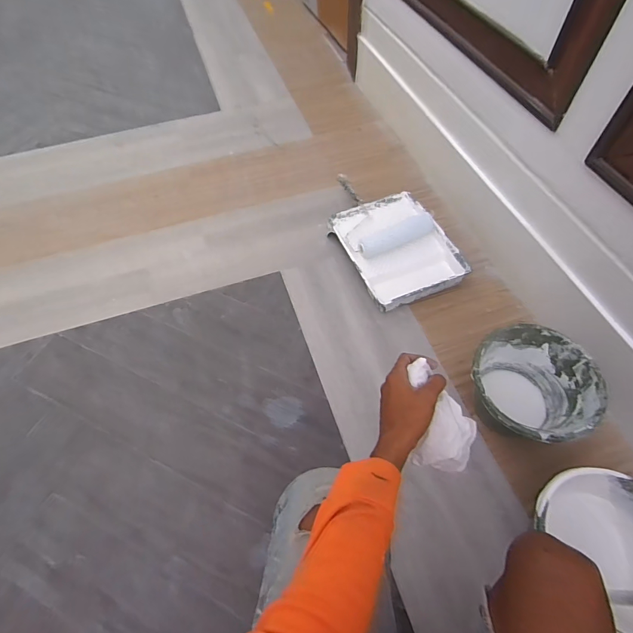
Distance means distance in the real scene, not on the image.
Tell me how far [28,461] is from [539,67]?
1.421 metres

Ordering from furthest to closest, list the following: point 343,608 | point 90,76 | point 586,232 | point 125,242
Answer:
point 90,76, point 125,242, point 586,232, point 343,608

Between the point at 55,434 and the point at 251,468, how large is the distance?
0.473 m

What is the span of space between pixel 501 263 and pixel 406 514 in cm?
74.0

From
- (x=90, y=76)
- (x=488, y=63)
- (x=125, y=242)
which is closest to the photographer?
(x=488, y=63)

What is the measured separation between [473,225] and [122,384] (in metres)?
1.118

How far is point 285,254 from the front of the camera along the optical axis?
3.814 ft

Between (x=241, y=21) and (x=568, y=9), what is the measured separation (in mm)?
1986

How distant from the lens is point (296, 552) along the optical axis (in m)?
0.437

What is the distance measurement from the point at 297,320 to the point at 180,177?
2.538 ft

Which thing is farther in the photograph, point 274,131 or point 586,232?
point 274,131

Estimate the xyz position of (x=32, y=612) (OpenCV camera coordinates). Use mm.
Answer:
(-539, 562, 723)

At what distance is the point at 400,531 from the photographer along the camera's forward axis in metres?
0.787

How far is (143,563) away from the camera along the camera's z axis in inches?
29.58

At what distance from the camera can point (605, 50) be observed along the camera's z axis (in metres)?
0.656

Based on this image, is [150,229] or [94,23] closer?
[150,229]

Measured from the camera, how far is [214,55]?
1.862 meters

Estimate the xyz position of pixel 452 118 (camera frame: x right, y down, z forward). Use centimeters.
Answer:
(40.9, -59.6, 114.6)

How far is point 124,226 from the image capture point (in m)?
1.287

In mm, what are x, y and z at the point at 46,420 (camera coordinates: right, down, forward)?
(-645, 247, 908)

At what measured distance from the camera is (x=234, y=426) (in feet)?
2.944

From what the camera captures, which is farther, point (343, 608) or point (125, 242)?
point (125, 242)

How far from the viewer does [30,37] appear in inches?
78.10
